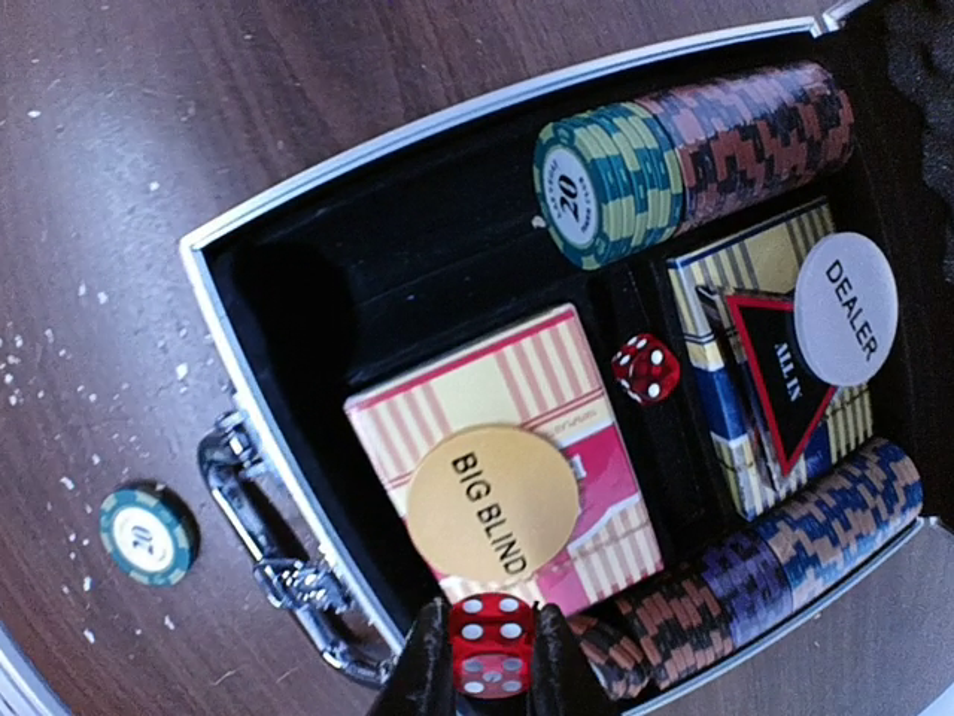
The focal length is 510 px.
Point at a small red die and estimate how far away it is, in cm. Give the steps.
Position in the image: (647, 372)
Endpoints: (623, 347), (669, 393)
Size in the image = sqrt((669 - 623)^2 + (393 - 347)^2) = 65 px
True size: about 1.9 cm
Depth = focal length * true size / size in the image = 510 * 1.9 / 65 = 14.9 cm
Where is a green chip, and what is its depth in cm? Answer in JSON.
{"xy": [146, 530], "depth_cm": 14.4}
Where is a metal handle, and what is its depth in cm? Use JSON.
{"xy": [303, 588], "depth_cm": 13.5}
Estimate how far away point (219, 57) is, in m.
0.13
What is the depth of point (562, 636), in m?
0.08
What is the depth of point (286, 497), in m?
0.15
